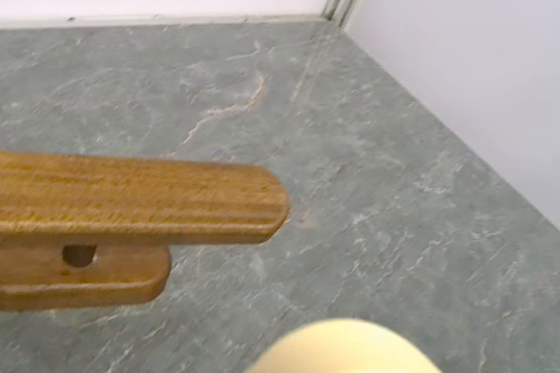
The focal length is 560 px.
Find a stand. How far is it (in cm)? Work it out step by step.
Location: (61, 198)
Endpoints: (54, 309), (63, 154)
Span in the image = √((63 − 54)² + (309 − 154)²) = 155 px
Real span ≈ 9.5 cm
Depth = focal length × real span / span in the image = 560 × 9.5 / 155 = 34.3 cm
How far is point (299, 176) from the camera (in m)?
0.544
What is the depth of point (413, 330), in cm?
44.4
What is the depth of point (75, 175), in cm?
33.0
